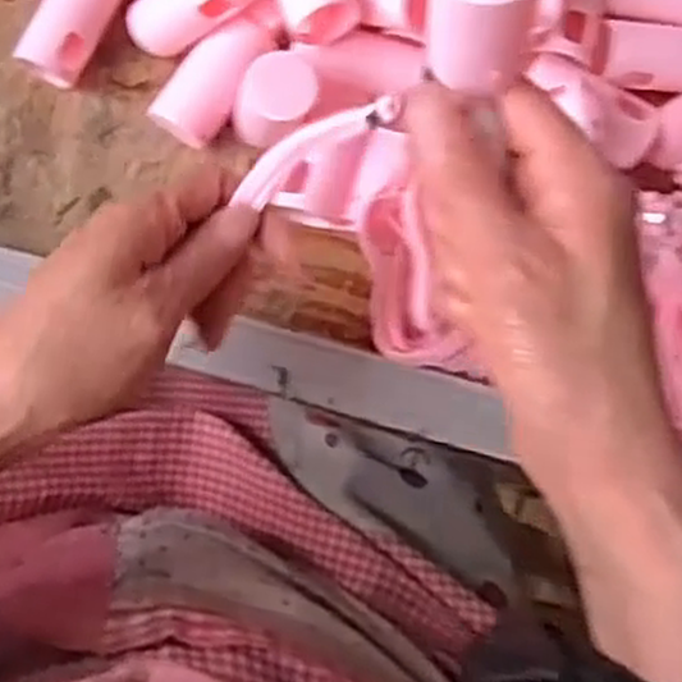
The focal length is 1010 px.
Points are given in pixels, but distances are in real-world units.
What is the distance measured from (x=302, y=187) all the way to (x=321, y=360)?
3.05 inches

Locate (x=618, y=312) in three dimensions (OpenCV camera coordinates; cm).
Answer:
(7.5, -1.0, 29.8)

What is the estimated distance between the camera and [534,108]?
0.319 m

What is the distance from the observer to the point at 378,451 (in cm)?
52.7

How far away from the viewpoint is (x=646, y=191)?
515 millimetres

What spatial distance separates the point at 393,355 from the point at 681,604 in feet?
0.584

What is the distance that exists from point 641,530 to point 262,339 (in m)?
0.200

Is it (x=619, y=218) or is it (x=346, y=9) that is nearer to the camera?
(x=619, y=218)

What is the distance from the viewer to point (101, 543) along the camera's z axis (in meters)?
0.464

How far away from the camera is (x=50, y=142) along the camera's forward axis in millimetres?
465

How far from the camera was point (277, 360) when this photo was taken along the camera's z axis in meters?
0.461

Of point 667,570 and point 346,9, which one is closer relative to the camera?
point 667,570

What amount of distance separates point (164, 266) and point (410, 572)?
23.2cm

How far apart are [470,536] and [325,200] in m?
0.189

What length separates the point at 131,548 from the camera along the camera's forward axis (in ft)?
1.498

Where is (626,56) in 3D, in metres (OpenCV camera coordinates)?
(0.134, -0.136, 0.489)

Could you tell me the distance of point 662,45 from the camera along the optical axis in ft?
1.612

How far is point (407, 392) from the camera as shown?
46.0 cm

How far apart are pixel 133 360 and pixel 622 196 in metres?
0.155

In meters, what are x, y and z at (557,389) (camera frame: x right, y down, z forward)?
(0.058, 0.011, 0.299)
